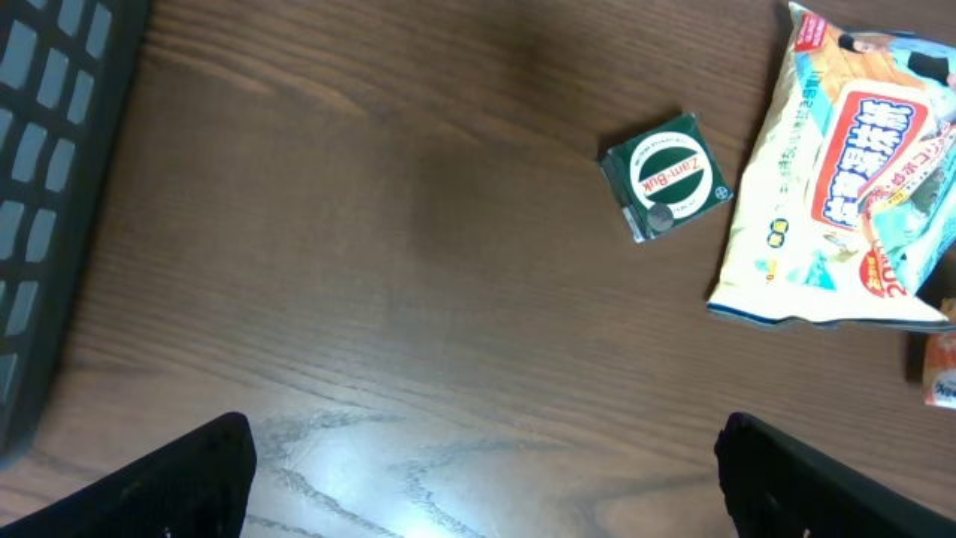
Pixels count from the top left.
(1) Should a rope on the snack bag near <844, 218> be pulled rightwards to centre it in the frame?
Solution: No.
(2) Where should a text box go to avoid covering the green pack, left or right?
Solution: Left.
(3) Would the snack bag near <844, 218> be cut away before the middle if you cropped the photo bit by bit from its right side?
Solution: Yes.
